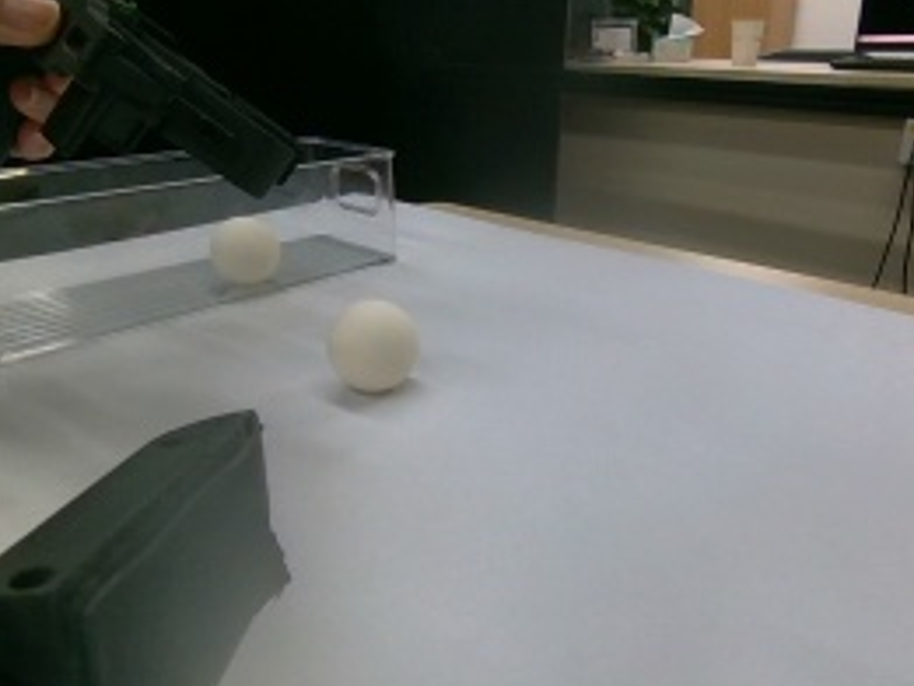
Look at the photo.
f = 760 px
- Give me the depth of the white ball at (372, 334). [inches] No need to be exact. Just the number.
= 13
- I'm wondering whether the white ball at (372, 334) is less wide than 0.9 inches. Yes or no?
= no
